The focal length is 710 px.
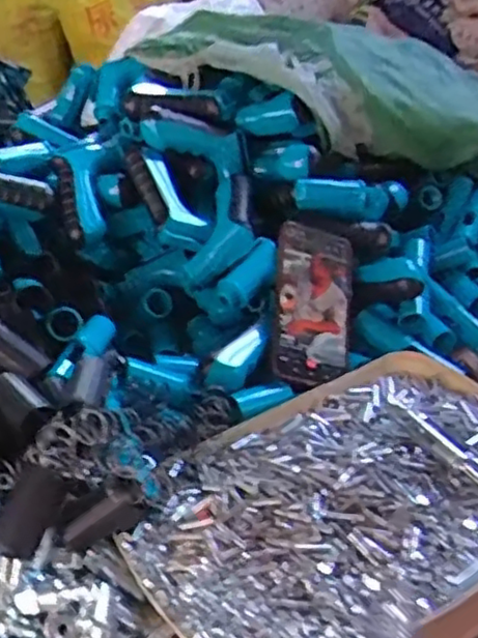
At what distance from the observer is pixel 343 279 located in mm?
730

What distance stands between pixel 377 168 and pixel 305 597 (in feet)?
1.97

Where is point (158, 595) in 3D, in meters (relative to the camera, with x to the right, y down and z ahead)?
(-0.055, 0.189, 0.476)

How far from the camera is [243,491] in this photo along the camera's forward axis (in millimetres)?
524

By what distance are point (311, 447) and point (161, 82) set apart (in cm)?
49.2

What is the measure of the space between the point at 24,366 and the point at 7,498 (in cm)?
12.0

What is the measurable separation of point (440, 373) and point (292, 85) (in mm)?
353

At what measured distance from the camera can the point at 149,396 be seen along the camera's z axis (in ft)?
1.99

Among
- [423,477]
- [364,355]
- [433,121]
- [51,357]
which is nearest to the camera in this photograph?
[423,477]

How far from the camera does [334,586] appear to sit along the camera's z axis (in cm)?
46.8

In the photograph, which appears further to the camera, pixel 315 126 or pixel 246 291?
pixel 315 126

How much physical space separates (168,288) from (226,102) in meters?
0.22

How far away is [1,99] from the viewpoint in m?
2.67

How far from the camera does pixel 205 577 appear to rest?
47.6 centimetres

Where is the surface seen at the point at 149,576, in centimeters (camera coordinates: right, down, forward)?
(-6.2, 18.1, 48.9)

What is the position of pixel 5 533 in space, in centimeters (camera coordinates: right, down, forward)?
(-16.4, 15.2, 49.3)

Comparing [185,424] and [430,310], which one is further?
[430,310]

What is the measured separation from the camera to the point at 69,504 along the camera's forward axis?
0.53 metres

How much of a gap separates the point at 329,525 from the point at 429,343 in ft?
0.98

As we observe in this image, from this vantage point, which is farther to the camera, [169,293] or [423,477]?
[169,293]

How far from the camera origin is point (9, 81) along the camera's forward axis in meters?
2.65

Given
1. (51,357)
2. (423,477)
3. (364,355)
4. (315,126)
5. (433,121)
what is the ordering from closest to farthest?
(423,477) < (51,357) < (364,355) < (315,126) < (433,121)

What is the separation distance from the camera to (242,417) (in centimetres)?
63.3
